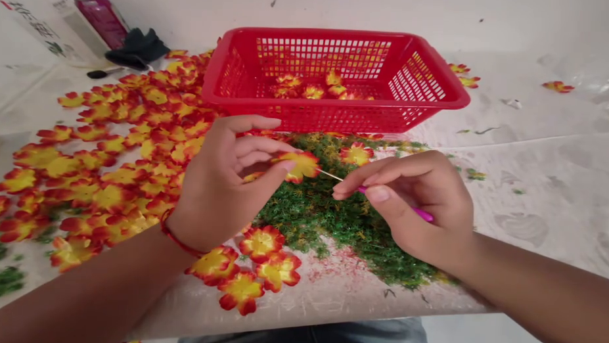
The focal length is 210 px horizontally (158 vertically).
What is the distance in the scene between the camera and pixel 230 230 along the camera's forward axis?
17.0 cm

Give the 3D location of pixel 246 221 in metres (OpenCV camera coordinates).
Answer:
(-0.052, 0.059, 0.177)

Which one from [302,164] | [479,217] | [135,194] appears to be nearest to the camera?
[302,164]

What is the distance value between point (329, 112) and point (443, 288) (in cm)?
34.3

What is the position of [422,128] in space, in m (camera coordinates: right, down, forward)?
(0.210, -0.102, 0.391)

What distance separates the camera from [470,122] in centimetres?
40.9

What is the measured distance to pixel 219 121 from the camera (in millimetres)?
164

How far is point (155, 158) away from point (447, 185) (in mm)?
343

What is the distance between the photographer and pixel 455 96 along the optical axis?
291mm

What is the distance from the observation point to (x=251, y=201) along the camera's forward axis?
0.177 metres

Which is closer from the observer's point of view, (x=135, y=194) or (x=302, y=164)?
(x=302, y=164)

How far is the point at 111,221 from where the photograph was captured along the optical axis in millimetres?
229

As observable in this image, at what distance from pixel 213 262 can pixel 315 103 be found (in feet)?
0.945

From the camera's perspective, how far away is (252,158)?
21.5 cm

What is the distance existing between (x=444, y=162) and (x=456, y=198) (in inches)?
1.40

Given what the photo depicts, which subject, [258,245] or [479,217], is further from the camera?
[479,217]

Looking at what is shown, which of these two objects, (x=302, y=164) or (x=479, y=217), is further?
(x=479, y=217)

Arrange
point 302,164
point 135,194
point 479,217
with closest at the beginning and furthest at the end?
1. point 302,164
2. point 135,194
3. point 479,217

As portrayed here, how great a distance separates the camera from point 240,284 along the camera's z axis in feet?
0.686

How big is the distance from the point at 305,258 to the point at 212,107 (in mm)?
315

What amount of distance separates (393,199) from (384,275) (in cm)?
15.5

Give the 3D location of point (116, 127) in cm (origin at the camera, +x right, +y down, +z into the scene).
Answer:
(-31.4, -9.7, 33.4)

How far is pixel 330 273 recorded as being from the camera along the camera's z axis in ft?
0.747
